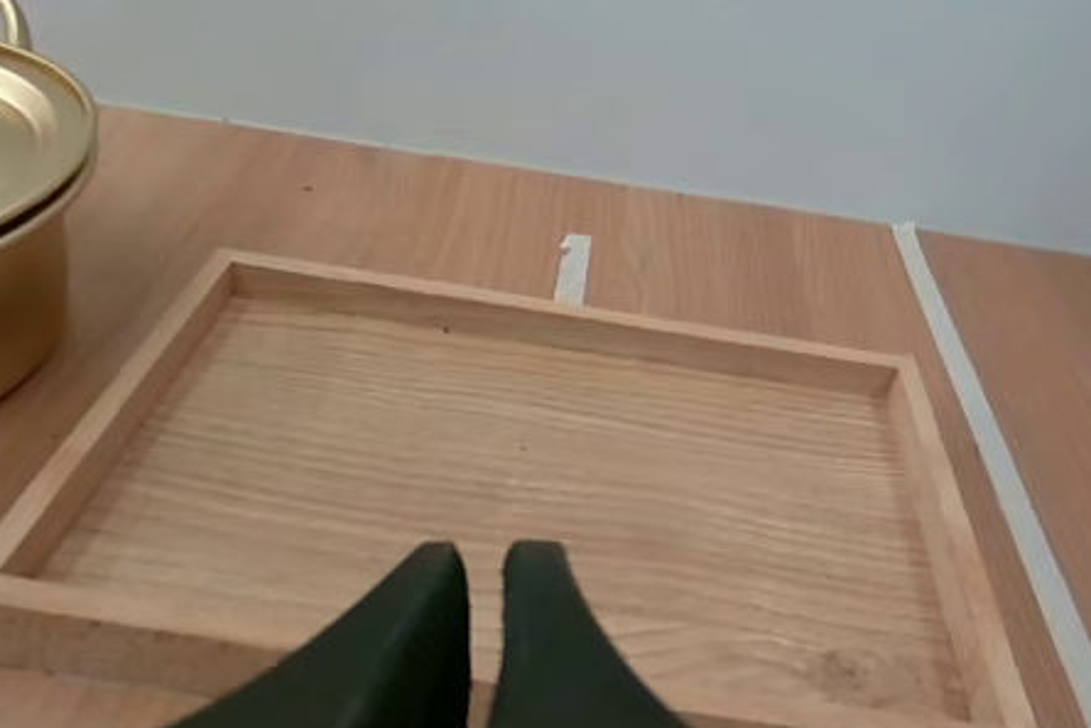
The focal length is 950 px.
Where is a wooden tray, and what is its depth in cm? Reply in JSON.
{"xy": [751, 498], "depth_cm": 30.2}
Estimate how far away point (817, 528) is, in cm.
29.6
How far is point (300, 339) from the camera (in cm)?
33.6
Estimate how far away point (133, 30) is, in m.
0.458
